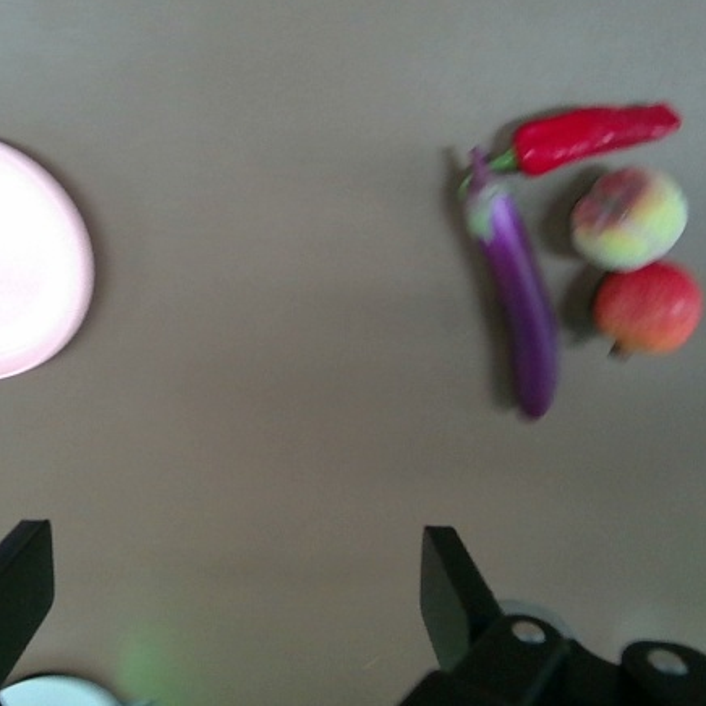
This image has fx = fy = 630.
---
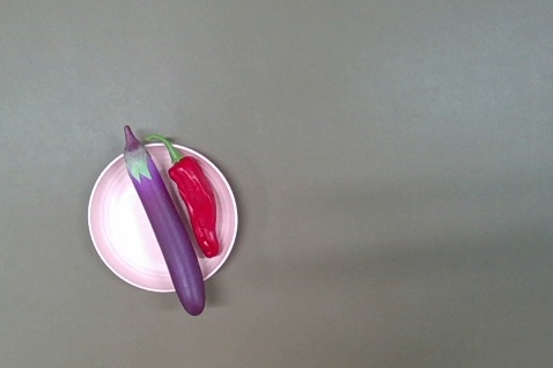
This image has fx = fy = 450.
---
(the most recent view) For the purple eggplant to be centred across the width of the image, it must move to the right.
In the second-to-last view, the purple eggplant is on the right.
